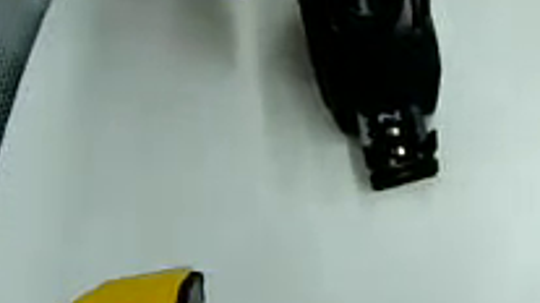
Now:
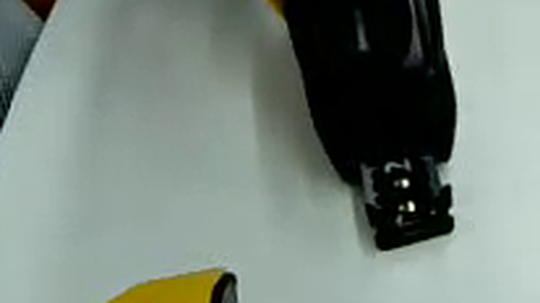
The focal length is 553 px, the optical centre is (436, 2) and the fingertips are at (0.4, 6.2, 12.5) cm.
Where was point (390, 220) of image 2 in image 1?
[383, 162]
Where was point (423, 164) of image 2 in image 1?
[411, 115]
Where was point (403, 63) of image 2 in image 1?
[395, 26]
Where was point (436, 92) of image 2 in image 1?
[423, 49]
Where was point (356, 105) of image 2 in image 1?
[354, 63]
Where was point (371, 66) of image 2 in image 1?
[369, 29]
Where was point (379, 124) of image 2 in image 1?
[374, 81]
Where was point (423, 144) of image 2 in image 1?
[415, 99]
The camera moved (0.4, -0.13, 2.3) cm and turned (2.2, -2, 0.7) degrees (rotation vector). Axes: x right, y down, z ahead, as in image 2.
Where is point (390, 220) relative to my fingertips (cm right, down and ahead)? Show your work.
In image 1: (383, 162)
Lens distortion: too large to triangulate
Depth: about 15.4 cm
Right of the camera: about -1.4 cm
Down from the camera: about 6.4 cm
From the fingertips = (right, down, depth) - fingertips = (-1.4, 6.4, 15.4) - (0.4, 6.2, 12.5) = (-1.8, 0.2, 2.9) cm
Between the fingers? no
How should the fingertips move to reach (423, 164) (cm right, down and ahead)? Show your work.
In image 1: (411, 115)
Lens distortion: too large to triangulate
Depth: about 16.4 cm
Right of the camera: about -0.4 cm
Down from the camera: about 5.0 cm
From the fingertips = (right, down, depth) - fingertips = (-0.4, 5.0, 16.4) - (0.4, 6.2, 12.5) = (-0.8, -1.2, 3.9) cm
Between the fingers? no
